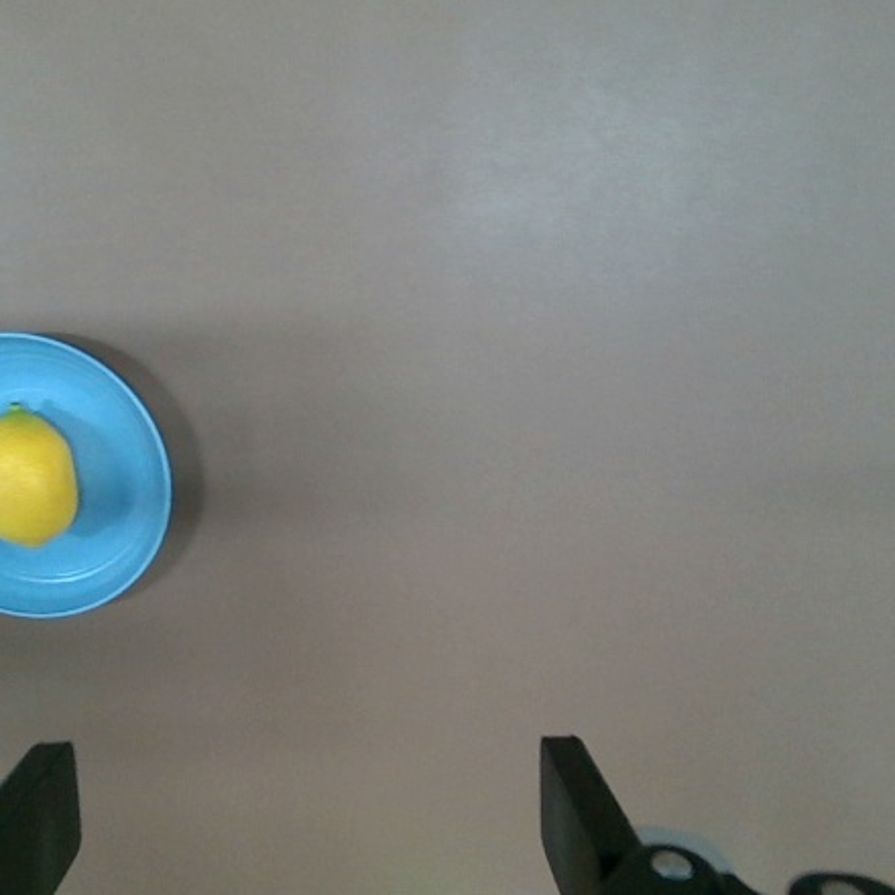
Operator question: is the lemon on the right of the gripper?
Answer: no
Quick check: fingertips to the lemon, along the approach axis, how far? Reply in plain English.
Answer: Along the tool axis, the lemon sits beyond the tool tip by 32.6 centimeters.
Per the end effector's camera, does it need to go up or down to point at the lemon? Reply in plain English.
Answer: In the wrist camera frame, the gripper points at the lemon by going up.
